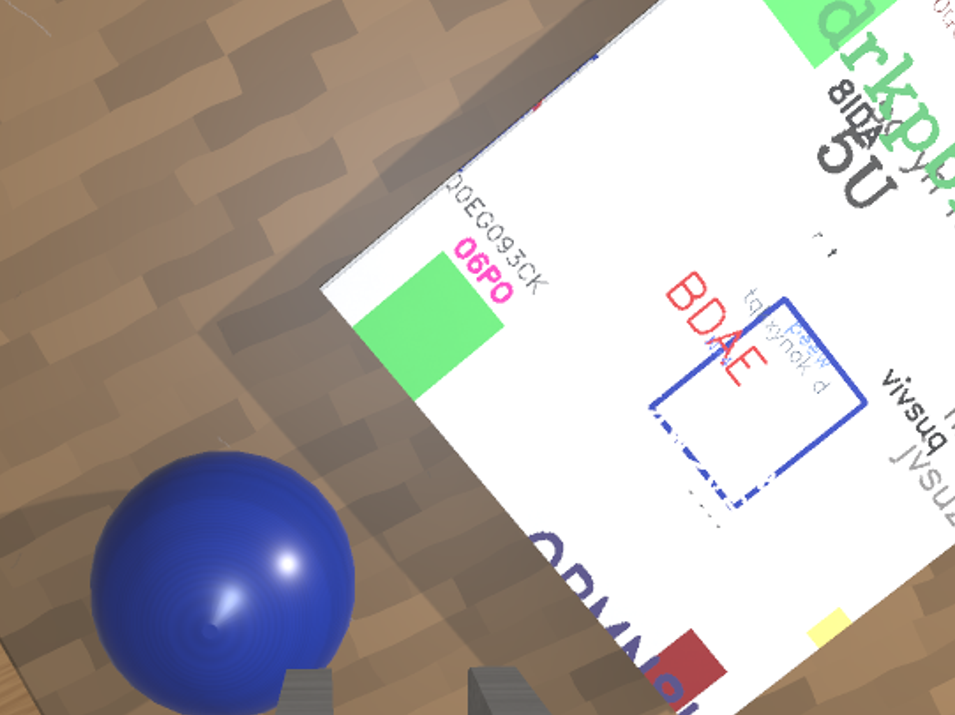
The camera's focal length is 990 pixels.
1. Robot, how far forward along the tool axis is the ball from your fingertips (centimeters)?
8.7 cm.
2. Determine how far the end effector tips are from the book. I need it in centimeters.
17.6 cm.
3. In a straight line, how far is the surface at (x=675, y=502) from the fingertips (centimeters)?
15.9 cm.
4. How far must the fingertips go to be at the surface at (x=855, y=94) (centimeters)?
20.9 cm.
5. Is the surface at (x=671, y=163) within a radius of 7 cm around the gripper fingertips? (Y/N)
N.
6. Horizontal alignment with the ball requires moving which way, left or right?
Left.
